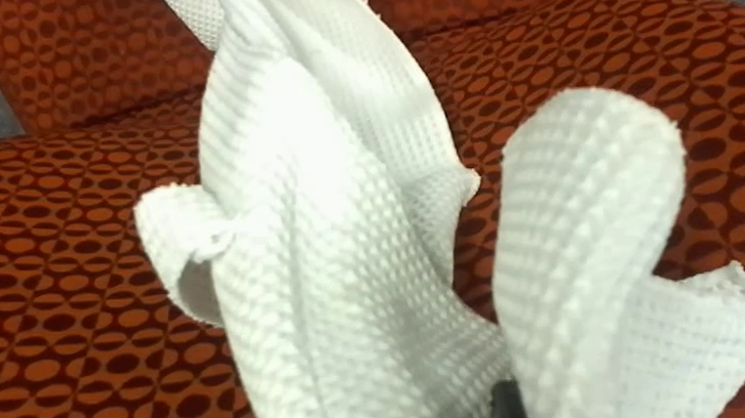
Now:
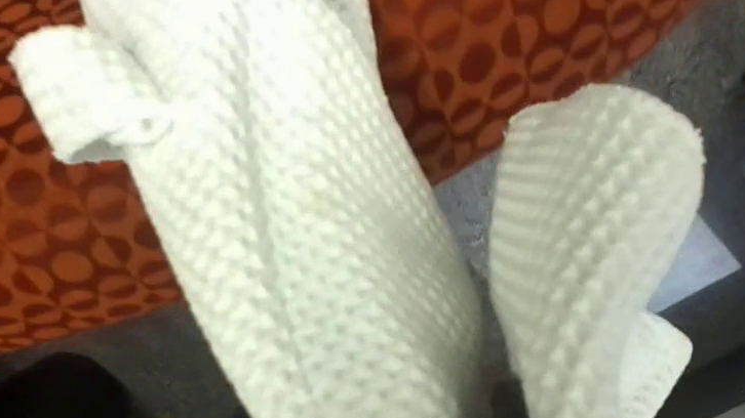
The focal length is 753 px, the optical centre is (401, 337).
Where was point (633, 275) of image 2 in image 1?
moved
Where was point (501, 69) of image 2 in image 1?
out of view
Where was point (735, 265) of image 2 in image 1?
out of view
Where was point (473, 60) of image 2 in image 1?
out of view
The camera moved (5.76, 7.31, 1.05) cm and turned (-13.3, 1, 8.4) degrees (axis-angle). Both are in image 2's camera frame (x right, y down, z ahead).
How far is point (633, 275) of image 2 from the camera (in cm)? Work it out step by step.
In image 1: it moved, so can't triangulate
Estimated depth ≈ 15.4 cm
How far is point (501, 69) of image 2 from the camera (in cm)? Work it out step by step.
In image 1: out of view, so can't triangulate
Estimated depth ≈ 24.2 cm
